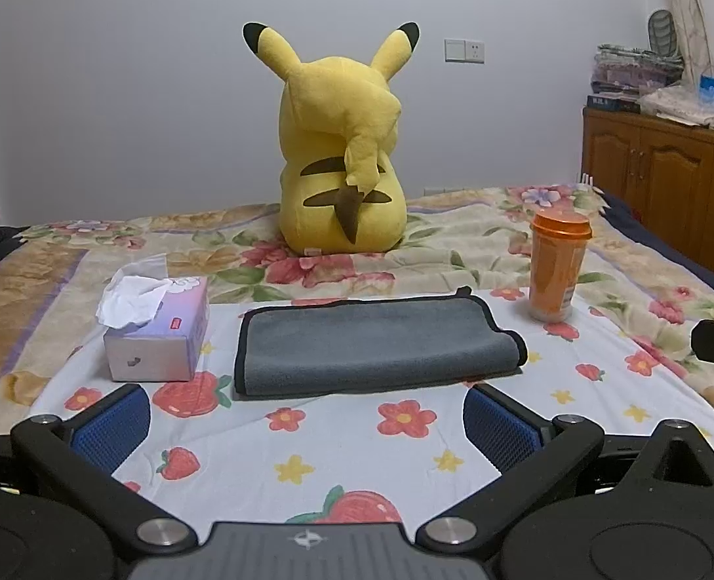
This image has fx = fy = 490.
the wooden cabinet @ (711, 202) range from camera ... 49 in
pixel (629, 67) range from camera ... 62 in
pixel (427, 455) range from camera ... 15 in
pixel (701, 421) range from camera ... 15 in
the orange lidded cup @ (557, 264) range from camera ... 22 in
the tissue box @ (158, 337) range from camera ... 18 in
